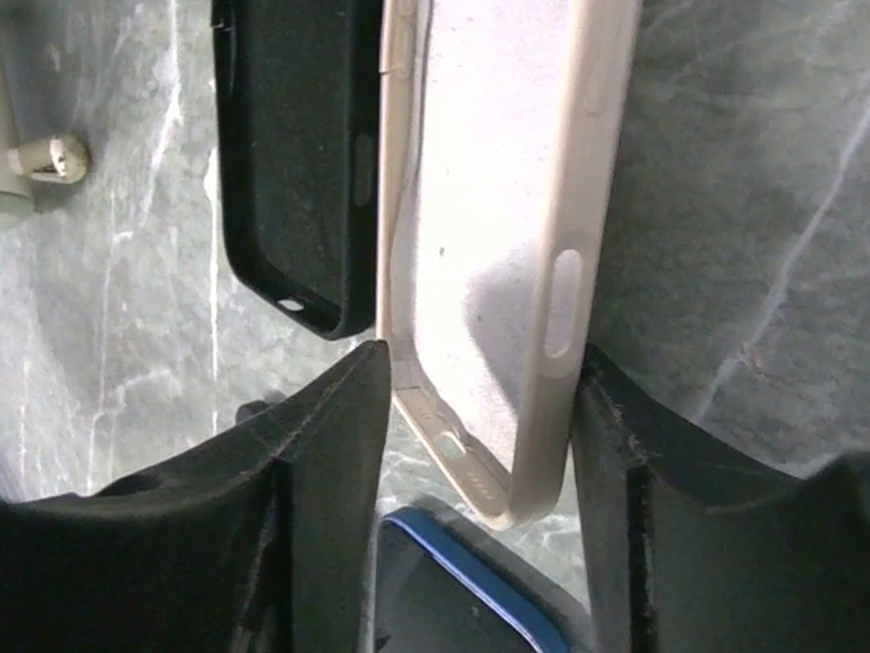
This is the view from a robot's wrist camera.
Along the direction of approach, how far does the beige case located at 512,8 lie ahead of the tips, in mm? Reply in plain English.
The forward distance from the fingertips along the approach axis to the beige case located at 512,8 is 41 mm.

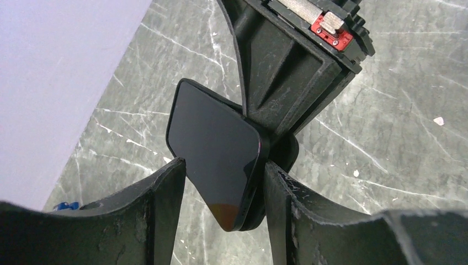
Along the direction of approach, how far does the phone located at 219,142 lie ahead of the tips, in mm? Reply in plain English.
The forward distance from the fingertips along the approach axis to the phone located at 219,142 is 24 mm.

